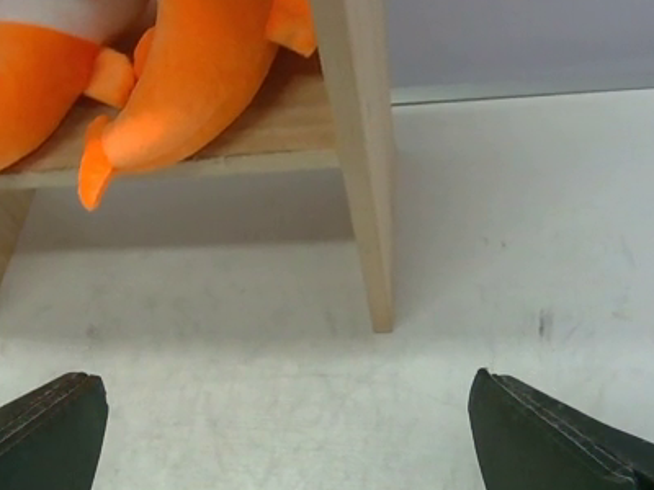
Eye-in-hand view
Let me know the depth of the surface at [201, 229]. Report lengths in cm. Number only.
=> 61.6
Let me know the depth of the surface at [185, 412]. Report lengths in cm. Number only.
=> 50.8
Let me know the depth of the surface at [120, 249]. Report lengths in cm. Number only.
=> 61.8
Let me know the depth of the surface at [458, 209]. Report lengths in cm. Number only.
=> 58.3
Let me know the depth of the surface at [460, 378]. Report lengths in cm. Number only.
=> 49.2
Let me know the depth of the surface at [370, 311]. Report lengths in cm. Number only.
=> 50.3
